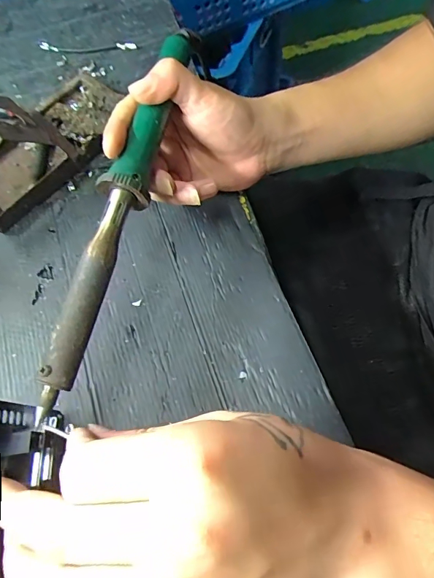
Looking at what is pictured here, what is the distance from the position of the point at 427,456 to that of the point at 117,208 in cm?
33.9

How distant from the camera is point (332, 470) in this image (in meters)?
0.17

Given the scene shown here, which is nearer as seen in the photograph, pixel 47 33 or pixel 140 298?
pixel 140 298

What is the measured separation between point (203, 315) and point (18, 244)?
165 millimetres

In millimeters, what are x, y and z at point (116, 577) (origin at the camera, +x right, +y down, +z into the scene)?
(-34, 97, 141)

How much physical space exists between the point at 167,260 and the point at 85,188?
0.357 feet

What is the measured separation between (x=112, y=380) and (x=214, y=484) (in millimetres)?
155

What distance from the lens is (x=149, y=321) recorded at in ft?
0.99

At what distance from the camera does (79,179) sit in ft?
1.21

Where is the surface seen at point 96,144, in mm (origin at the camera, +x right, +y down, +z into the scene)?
(-105, -126, 366)

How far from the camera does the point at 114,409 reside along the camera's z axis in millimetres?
276

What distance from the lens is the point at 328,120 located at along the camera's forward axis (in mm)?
331

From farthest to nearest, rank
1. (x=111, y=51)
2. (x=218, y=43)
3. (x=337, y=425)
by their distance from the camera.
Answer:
1. (x=218, y=43)
2. (x=111, y=51)
3. (x=337, y=425)

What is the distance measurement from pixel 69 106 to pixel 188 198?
0.608 ft

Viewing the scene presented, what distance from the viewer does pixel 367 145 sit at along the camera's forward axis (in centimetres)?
35.3

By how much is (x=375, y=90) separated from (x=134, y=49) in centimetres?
24.3

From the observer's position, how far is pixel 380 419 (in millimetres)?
396

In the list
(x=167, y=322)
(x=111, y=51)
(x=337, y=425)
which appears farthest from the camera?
(x=111, y=51)

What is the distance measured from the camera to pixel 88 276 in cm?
23.6

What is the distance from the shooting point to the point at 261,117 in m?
0.30

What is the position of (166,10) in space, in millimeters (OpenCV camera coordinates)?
(-53, -293, 443)

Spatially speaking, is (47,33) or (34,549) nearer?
(34,549)

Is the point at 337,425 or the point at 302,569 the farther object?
the point at 337,425
